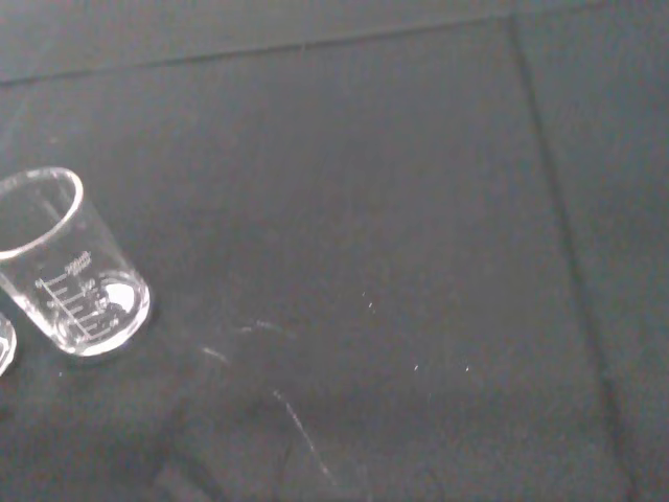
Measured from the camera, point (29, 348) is 15.8 inches away.
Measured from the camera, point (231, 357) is 14.6 inches away.
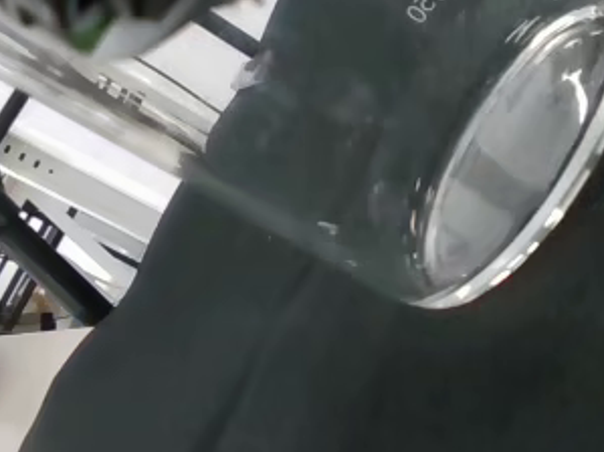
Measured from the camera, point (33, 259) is 25.5 inches away.
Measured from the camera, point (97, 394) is 16.6 inches away.
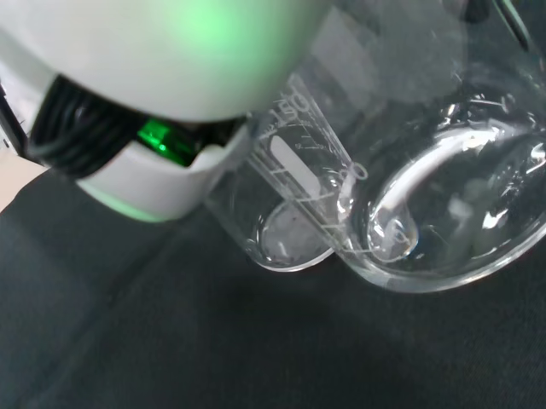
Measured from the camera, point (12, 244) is 16.3 inches away.
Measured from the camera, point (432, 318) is 7.6 inches away.
